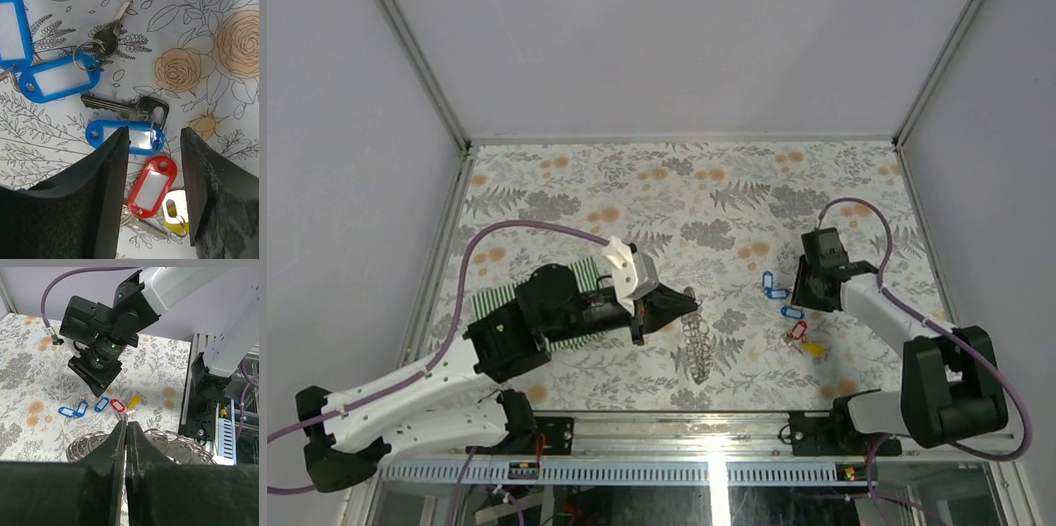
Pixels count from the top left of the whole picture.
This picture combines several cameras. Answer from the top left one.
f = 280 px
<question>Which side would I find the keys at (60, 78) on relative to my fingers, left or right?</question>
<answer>left</answer>
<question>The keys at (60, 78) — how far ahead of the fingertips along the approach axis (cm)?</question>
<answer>roughly 3.0 centimeters</answer>
